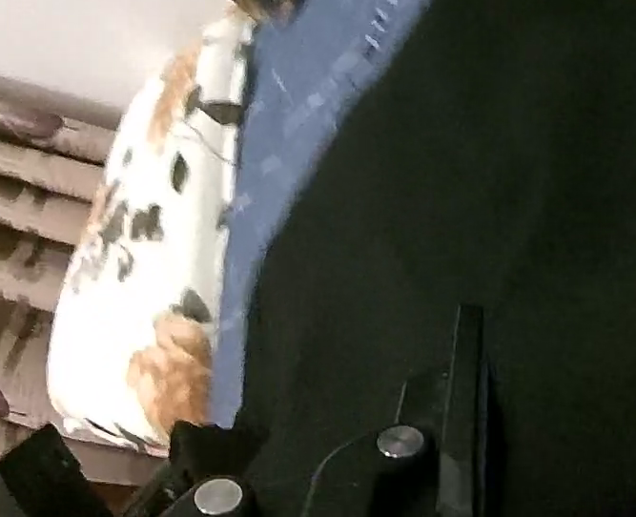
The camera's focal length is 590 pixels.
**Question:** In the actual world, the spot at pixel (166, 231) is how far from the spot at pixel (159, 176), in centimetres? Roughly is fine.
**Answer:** 9

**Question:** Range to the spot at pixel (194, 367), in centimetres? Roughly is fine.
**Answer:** 67

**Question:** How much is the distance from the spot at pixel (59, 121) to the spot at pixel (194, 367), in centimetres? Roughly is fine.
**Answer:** 69

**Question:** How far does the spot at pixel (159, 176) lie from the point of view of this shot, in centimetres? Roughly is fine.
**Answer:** 77

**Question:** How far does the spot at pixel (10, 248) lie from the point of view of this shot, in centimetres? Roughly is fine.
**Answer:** 102

